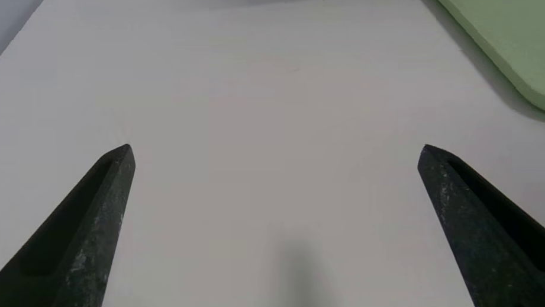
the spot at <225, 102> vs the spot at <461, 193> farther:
The spot at <225, 102>.
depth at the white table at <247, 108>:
28.2 cm.
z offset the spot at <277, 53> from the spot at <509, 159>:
9.5 cm.
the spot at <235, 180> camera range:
23.5 cm.
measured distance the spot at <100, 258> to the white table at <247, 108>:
20.6 cm.
